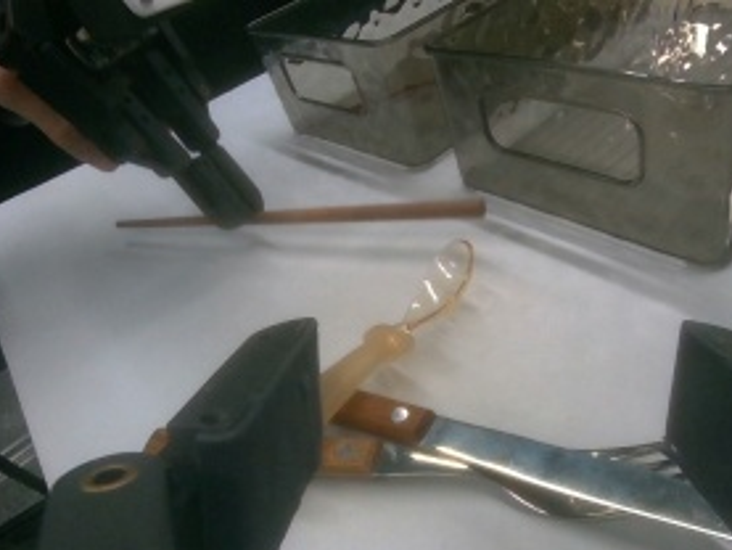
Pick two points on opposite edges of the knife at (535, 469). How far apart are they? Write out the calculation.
Real size ≈ 1.4 cm
Edges: (531, 485), (543, 442)
Size in the image = √((543 - 531)² + (485 - 442)²) = 45 px
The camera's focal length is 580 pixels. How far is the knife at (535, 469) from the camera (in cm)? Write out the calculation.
Distance from the camera = focal length × real size / size in the image = 580 × 1.4 / 45 = 18.0 cm
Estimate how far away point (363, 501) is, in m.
0.192
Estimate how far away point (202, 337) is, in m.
0.278
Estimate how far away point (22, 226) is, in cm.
41.7
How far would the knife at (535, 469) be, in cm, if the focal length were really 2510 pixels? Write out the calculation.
Distance from the camera = focal length × real size / size in the image = 2510 × 1.4 / 45 = 78.1 cm
